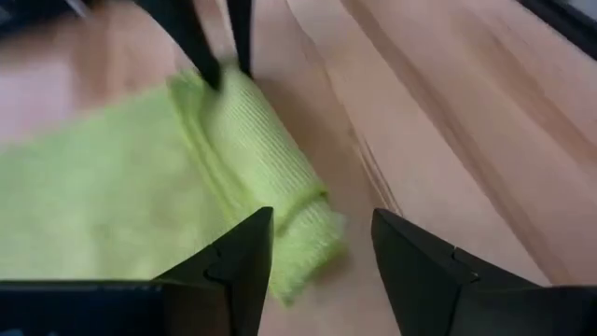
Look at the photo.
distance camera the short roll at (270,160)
approximately 14.1cm
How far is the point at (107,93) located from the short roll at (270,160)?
approximately 14.6cm
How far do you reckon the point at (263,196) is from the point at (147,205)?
approximately 6.9cm
